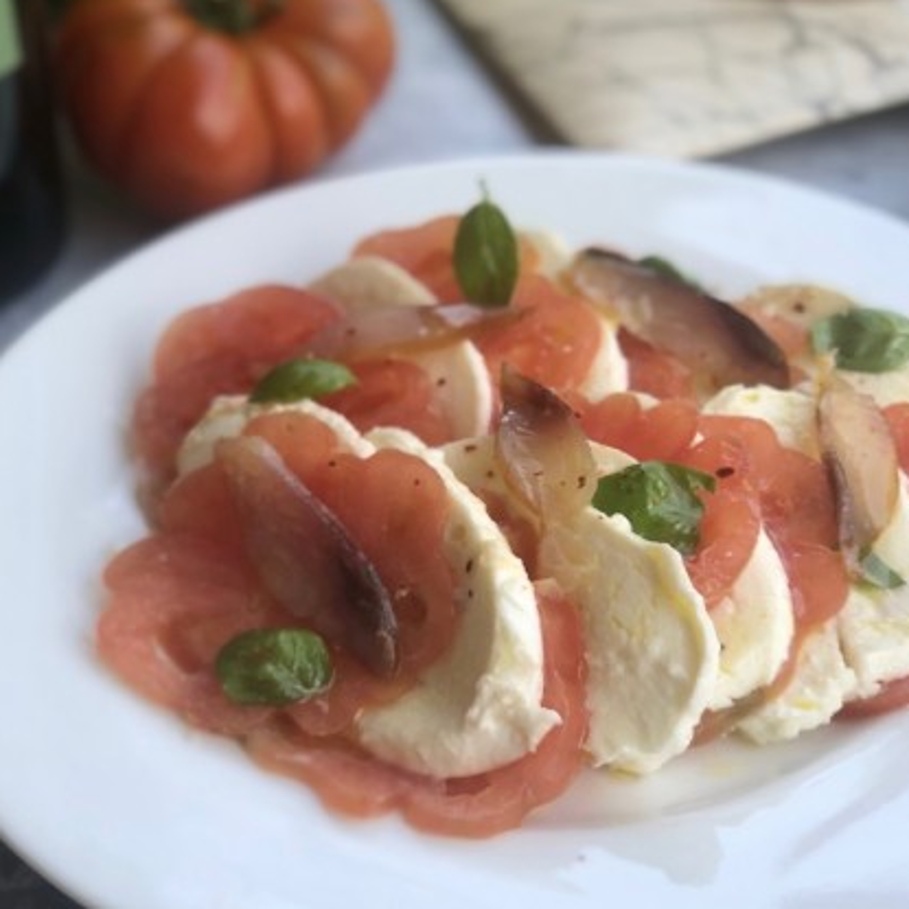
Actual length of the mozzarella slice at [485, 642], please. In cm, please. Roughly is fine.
About 8 cm.

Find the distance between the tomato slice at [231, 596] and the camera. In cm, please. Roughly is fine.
About 53 cm.

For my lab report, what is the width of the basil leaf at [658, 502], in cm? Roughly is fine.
About 2 cm.

